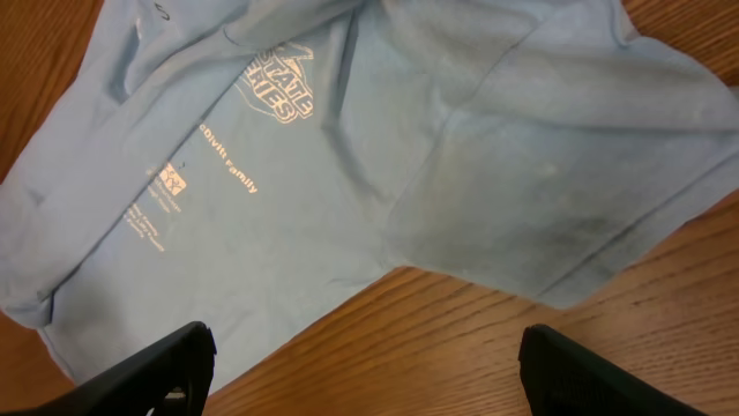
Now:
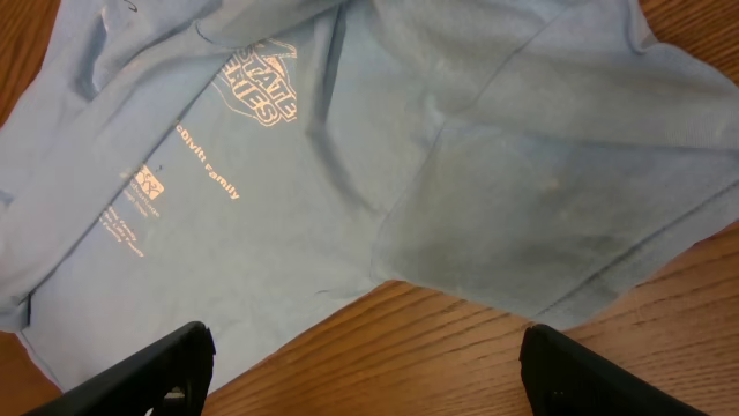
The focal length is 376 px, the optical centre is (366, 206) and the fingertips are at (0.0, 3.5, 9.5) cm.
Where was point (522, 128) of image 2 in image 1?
[521, 116]
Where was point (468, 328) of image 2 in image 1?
[474, 313]
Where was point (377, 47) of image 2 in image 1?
[386, 47]
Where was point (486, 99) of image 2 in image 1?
[487, 90]
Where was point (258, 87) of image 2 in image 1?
[277, 87]
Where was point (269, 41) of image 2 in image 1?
[288, 44]
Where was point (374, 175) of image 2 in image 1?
[384, 165]
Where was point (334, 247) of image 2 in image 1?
[346, 236]
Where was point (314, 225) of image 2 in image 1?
[327, 216]
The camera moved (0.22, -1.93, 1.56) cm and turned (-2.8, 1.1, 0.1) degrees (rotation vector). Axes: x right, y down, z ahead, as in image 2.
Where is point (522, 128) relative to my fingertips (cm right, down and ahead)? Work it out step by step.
In image 1: (521, 116)
Lens distortion: small
With the camera's turn undone = (521, 116) rotated by (2.8, -1.1, -0.1) degrees = (514, 97)
Parallax in y = 97 − 128 = -31 px
Pixels from centre = 97 − 206 = -109 px
Depth = (focal length × move down − pixels from centre × move ahead) / parallax = (376 × (-1.93) − (-109) × 1.56) / (-31) = (-725.68 − (-170.04)) / (-31) = -555.64 / (-31) = 17.9 cm
Right of the camera = (x − centre x) × depth / focal length = (522 − 366) × 17.9 / 376 = 7.4 cm
Down from the camera = (y − centre y) × depth / focal length = (128 − 206) × 17.9 / 376 = -3.7 cm
Offset = (right, down, depth) − fingertips = (7.4, -3.7, 17.9) − (0.0, 3.5, 9.5) = (7.4, -7.2, 8.4) cm
Between the fingers? no
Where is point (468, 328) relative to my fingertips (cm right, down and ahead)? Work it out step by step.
In image 1: (474, 313)
Lens distortion: small
With the camera's turn undone = (474, 313) rotated by (2.8, -1.1, -0.1) degrees = (465, 293)
Parallax in y = 293 − 328 = -35 px
Pixels from centre = 293 − 206 = 87 px
Depth = (focal length × move down − pixels from centre × move ahead) / parallax = (376 × (-1.93) − 87 × 1.56) / (-35) = (-725.68 − 135.72) / (-35) = -861.4 / (-35) = 24.6 cm
Right of the camera = (x − centre x) × depth / focal length = (468 − 366) × 24.6 / 376 = 6.7 cm
Down from the camera = (y − centre y) × depth / focal length = (328 − 206) × 24.6 / 376 = 8.0 cm
Offset = (right, down, depth) − fingertips = (6.7, 8.0, 24.6) − (0.0, 3.5, 9.5) = (6.7, 4.5, 15.1) cm
Between the fingers? no
